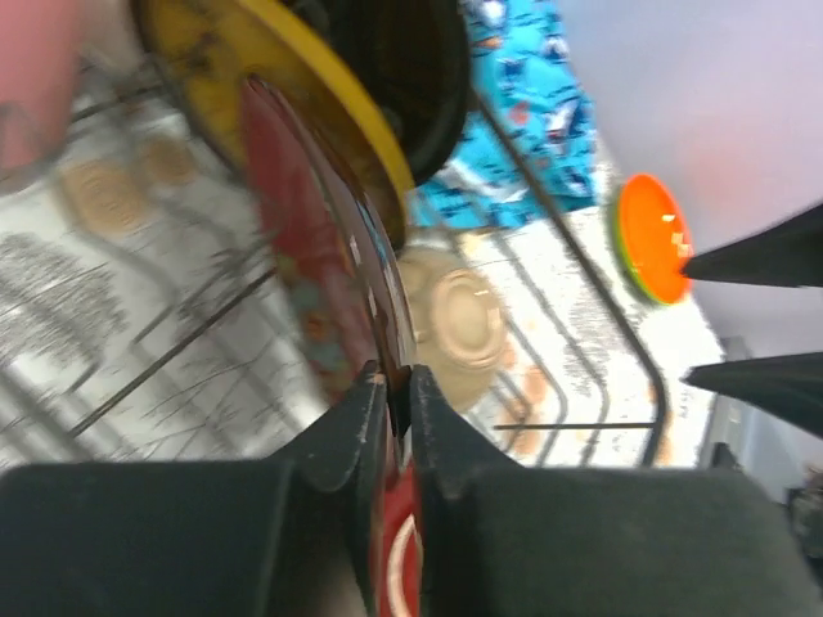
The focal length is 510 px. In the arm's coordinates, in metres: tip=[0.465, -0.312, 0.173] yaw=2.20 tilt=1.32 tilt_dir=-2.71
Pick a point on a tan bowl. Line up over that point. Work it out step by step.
Tan bowl: pixel (455, 307)
Where the gripper would land: (227, 429)
Error right in the picture ≈ 0.081 m
Error up in the picture ≈ 0.060 m
Picture right, in the arm's axes = (cos(yaw), sin(yaw)) = (cos(2.20), sin(2.20)) = (-0.589, 0.808)
Picture up, in the arm's axes = (-sin(yaw), cos(yaw)) = (-0.808, -0.589)
Move = error right * picture right + error up * picture up = 0.081 * (-0.589, 0.808) + 0.060 * (-0.808, -0.589) = (-0.096, 0.030) m
Goal = tip + move = (0.465, -0.312) + (-0.096, 0.030) = (0.369, -0.282) m
Distance to move = sqrt((-0.096)^2 + 0.030^2) = 0.101 m
Already lined up (within 0.02 m)? 0.101 >= 0.02, so no
